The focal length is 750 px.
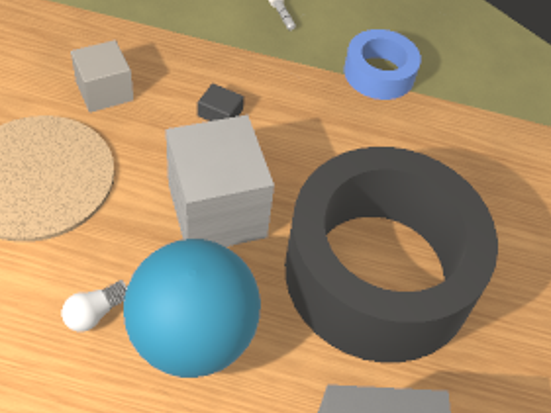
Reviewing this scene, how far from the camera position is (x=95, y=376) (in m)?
0.391

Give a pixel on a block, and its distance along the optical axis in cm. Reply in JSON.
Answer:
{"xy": [220, 181], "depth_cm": 40.0}

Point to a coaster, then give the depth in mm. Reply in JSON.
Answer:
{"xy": [34, 179], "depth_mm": 450}

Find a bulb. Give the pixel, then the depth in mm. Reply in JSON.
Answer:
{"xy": [91, 306], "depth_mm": 392}

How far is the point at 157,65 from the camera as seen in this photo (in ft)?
1.693

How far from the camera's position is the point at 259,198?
40.8cm

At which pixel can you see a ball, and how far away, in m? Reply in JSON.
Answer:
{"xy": [191, 308], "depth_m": 0.346}

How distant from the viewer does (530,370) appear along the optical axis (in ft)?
1.345

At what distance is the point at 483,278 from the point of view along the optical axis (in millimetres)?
384

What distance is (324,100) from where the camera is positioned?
510 millimetres

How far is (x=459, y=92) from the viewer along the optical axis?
0.525 metres

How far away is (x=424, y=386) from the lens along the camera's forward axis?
40.1 cm
